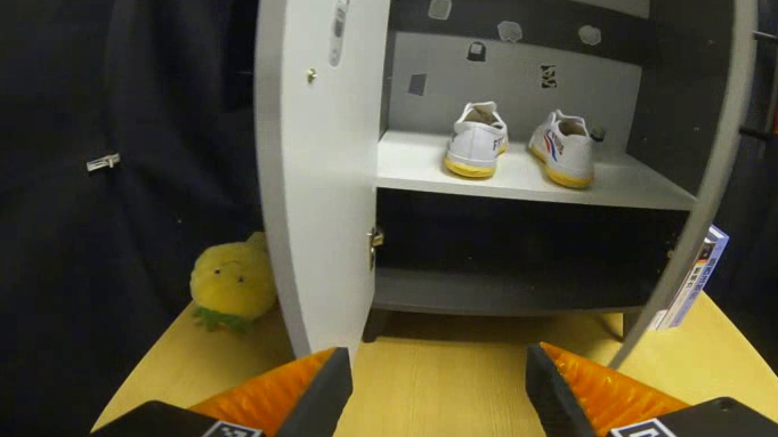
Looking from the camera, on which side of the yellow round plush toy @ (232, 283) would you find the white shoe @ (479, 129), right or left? right
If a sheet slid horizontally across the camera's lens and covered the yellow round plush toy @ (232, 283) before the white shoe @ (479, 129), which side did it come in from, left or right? left
